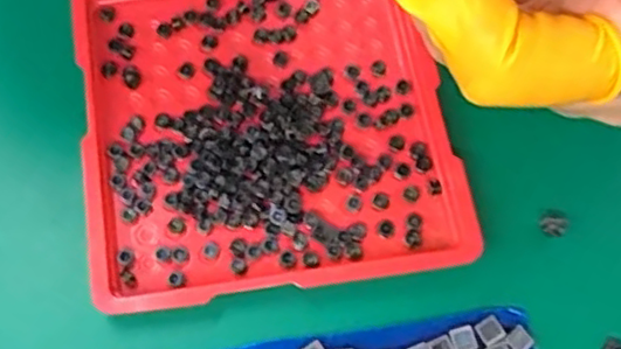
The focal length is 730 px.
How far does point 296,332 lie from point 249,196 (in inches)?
1.50

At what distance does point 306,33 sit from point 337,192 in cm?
5.2

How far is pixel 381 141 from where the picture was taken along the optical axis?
0.209 meters

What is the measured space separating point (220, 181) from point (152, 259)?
0.091 feet

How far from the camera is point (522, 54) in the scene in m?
0.148

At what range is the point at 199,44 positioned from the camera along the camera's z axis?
21.6 cm

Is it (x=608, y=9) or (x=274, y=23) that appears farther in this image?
(x=274, y=23)

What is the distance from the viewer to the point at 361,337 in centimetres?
18.7

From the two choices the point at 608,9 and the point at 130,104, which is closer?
the point at 608,9

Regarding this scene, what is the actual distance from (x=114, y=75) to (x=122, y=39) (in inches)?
0.49

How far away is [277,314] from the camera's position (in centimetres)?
19.0

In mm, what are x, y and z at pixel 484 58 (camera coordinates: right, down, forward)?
(35, -23, 150)

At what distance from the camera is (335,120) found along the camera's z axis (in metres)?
0.210

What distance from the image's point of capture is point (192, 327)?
0.612 ft

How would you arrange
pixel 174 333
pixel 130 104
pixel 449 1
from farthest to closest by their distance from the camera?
pixel 130 104
pixel 174 333
pixel 449 1

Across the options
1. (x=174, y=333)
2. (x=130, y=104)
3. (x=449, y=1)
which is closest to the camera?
(x=449, y=1)

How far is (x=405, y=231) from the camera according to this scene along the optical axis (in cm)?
19.9

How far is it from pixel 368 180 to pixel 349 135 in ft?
0.047

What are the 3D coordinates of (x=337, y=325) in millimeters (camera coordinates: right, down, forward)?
(7, 39, 190)

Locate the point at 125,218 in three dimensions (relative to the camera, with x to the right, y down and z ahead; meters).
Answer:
(-0.050, 0.012, 0.192)

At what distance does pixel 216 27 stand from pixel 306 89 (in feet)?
0.111

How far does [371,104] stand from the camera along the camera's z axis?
0.695 ft
